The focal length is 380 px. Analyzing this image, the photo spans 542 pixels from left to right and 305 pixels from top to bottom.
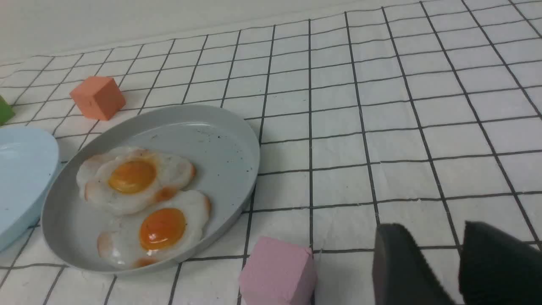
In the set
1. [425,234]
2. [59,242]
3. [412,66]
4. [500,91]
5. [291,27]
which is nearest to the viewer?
[425,234]

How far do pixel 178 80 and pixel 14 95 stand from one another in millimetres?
233

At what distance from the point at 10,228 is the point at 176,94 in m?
0.211

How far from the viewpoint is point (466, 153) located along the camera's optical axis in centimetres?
30.2

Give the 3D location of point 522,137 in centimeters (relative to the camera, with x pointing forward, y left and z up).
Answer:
(30.5, -19.2, 1.8)

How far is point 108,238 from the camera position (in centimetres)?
29.6

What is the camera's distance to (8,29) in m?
0.569

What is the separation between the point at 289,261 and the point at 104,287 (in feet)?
0.467

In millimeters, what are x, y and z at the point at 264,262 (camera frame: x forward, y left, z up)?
(225, 9, -60)

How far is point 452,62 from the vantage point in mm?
394

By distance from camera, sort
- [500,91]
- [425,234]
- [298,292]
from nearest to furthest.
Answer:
[298,292] < [425,234] < [500,91]

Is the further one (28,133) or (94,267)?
(28,133)

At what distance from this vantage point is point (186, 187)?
0.329 metres

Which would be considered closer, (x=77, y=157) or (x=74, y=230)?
(x=74, y=230)

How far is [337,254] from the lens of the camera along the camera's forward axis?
0.847 feet

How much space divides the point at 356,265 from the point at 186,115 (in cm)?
23.0

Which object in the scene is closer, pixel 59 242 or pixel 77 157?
pixel 59 242

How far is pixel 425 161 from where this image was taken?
0.304m

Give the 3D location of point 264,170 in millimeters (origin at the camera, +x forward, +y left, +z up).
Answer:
(330, 12, -9)

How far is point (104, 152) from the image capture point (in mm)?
375

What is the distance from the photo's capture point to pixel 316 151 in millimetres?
334

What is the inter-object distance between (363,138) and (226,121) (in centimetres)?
13.1

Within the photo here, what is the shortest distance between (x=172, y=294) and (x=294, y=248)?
9.6cm
